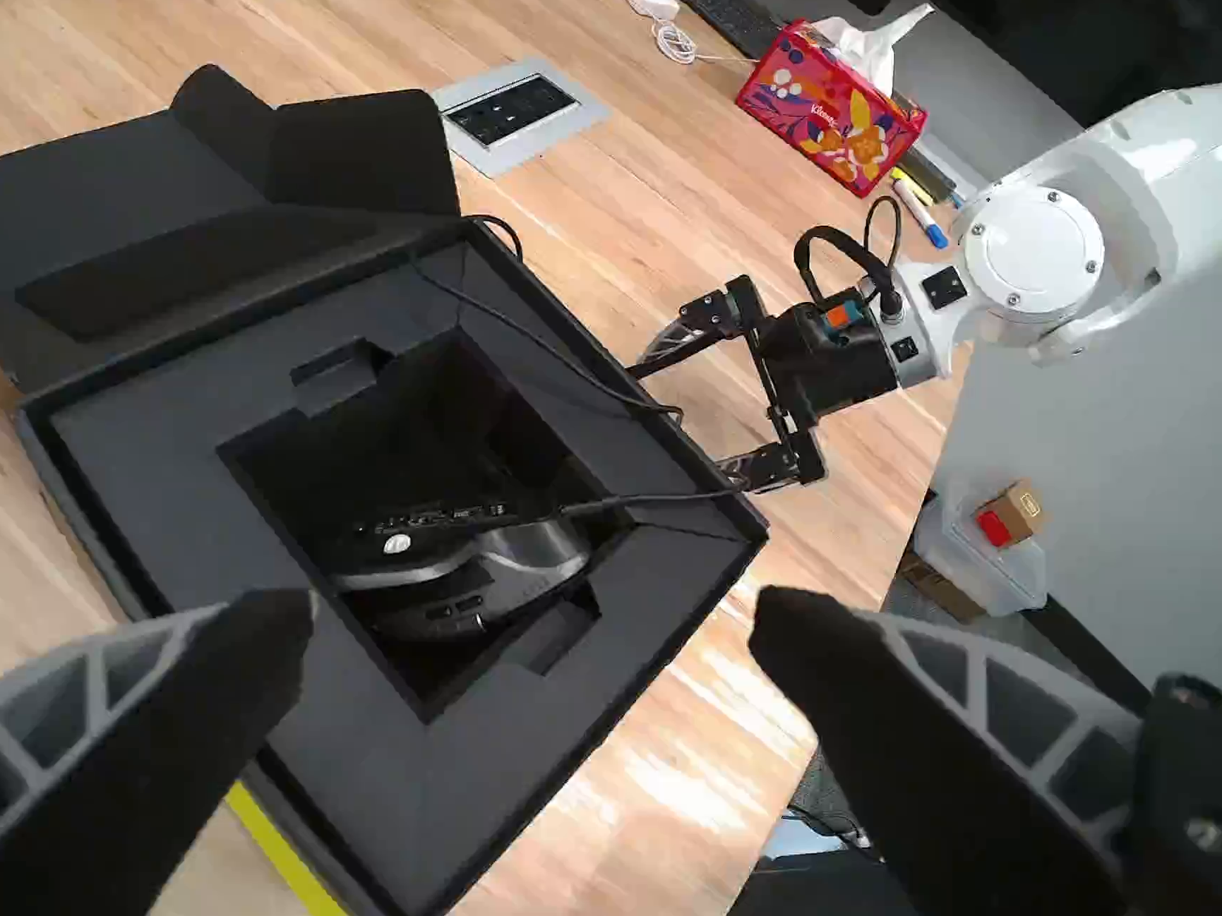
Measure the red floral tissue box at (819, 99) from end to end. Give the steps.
True size ≈ 22.4 cm
Opposite edges: (764, 57), (899, 159)
Apparent size = √((899 − 764)² + (159 − 57)²) = 169 px
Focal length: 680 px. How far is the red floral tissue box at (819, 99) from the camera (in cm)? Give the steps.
Depth = focal length × true size ÷ apparent size = 680 × 22.4 ÷ 169 = 90.1 cm
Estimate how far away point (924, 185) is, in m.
1.03
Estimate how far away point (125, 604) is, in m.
0.19
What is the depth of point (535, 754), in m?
0.23
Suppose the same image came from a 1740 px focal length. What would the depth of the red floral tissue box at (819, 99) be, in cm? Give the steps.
Depth = focal length × true size ÷ apparent size = 1740 × 22.4 ÷ 169 = 230.6 cm
